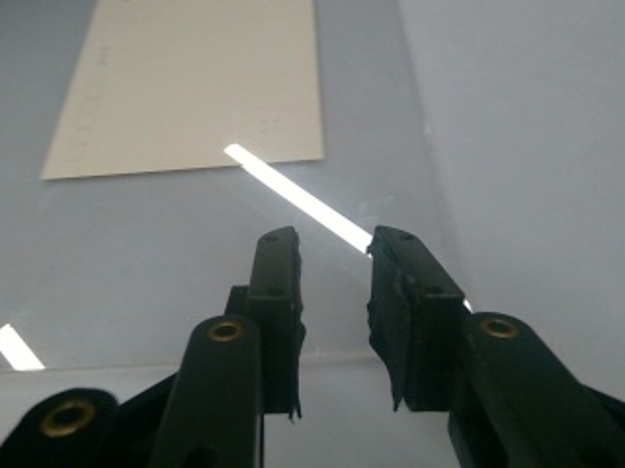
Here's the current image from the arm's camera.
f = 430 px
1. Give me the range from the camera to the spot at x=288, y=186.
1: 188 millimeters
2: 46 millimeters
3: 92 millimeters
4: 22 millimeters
1
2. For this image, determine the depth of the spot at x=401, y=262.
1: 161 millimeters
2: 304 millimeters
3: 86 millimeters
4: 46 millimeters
3
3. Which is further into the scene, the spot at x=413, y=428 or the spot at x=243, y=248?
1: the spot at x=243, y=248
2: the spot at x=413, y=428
1
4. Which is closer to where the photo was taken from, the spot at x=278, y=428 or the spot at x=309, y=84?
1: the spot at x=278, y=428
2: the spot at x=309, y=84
1
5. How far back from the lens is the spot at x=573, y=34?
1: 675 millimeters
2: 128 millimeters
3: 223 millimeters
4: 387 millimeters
3
